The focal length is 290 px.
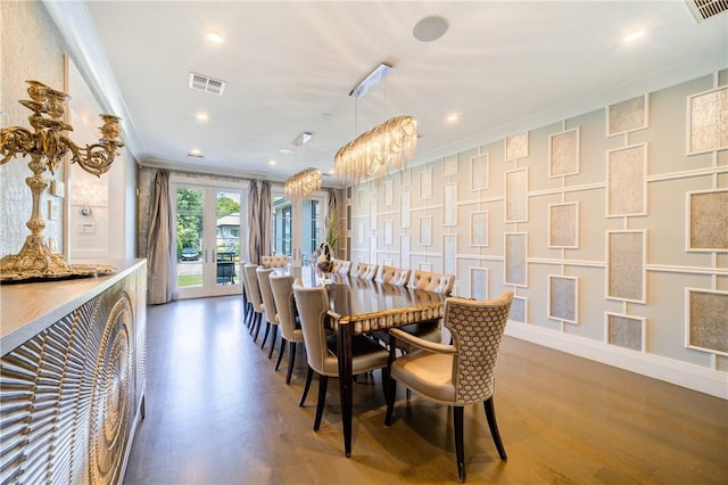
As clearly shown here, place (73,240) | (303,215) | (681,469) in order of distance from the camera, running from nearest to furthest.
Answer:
1. (681,469)
2. (73,240)
3. (303,215)

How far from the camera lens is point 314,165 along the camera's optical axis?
623cm

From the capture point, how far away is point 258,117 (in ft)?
12.5

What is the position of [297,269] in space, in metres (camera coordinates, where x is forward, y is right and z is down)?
(5.33, -1.22, 0.49)

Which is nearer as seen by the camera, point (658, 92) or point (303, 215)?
point (658, 92)

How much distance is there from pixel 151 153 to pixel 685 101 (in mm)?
7367

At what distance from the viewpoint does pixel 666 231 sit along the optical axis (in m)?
2.81

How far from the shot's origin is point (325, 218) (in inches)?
311

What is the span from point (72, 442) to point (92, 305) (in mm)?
391

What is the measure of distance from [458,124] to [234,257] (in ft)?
18.0

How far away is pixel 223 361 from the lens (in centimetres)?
315

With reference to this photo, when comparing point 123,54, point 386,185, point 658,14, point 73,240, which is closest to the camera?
point 658,14

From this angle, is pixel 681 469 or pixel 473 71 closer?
pixel 681 469

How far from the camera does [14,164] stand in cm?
150

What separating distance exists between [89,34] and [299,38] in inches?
62.4

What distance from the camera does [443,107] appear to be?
355 centimetres

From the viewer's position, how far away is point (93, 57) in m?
2.46

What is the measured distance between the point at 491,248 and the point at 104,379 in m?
4.36

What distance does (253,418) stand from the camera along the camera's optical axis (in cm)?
216

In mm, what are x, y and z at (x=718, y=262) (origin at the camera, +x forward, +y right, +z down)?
(2529, 3071, 173)

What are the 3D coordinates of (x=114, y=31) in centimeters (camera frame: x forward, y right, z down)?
(222, -190, -161)

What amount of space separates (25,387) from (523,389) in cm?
310

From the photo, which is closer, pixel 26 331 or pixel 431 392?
pixel 26 331
